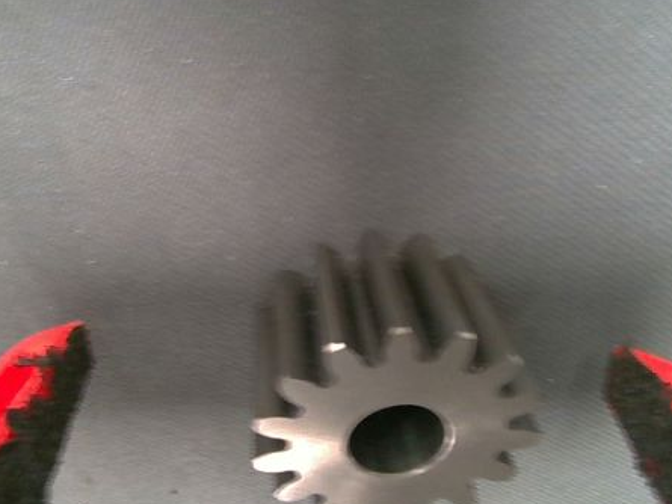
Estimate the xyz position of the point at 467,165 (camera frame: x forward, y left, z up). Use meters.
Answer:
(0.094, -0.021, 0.014)

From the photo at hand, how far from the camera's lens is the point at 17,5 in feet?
0.24

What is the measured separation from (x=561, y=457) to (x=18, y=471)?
4.47 inches

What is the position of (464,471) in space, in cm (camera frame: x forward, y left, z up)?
(9.3, -1.9, -3.3)

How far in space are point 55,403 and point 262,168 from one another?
0.05 meters

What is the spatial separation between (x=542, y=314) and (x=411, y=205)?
36 millimetres

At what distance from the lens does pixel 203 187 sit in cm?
9.1

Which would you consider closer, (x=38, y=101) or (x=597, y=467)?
(x=38, y=101)

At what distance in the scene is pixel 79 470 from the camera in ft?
0.41

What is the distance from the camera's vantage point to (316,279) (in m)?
0.10

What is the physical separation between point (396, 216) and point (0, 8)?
65 mm

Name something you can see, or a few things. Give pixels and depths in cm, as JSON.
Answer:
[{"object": "dark mat", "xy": [254, 76], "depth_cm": 8.2}, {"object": "smaller gear", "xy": [394, 418], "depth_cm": 9.7}]

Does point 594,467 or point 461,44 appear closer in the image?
point 461,44

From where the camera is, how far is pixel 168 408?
11.7 cm

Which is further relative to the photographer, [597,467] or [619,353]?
[597,467]

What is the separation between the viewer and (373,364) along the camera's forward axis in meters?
0.08

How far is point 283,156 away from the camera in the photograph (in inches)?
3.52

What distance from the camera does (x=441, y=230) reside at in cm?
10.0
